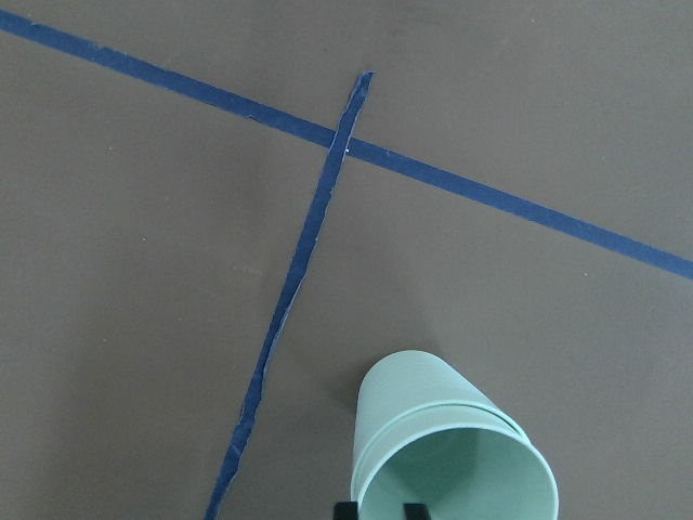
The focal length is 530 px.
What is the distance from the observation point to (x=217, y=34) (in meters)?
0.271

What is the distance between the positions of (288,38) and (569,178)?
0.548 ft

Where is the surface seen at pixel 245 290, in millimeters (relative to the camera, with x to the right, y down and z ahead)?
(-79, 16, 284)

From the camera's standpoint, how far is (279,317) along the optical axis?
0.286 meters

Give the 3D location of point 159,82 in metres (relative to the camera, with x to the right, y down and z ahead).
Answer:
(-0.120, -0.091, 0.271)

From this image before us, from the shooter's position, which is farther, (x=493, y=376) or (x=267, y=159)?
(x=493, y=376)

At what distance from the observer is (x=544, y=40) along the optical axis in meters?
0.282

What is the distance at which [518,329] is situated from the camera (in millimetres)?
297

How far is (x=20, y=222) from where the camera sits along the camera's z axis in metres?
0.273

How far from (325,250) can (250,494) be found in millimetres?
143

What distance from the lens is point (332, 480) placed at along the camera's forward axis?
298 mm

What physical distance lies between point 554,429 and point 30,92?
1.100ft

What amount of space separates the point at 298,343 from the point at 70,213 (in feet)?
0.447

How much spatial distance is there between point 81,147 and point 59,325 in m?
0.094

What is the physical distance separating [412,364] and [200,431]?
0.409ft

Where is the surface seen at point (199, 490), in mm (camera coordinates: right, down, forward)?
(-107, 128, 293)

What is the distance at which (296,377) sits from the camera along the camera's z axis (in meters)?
0.291

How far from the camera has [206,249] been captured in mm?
281

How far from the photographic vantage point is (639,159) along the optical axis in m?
0.293
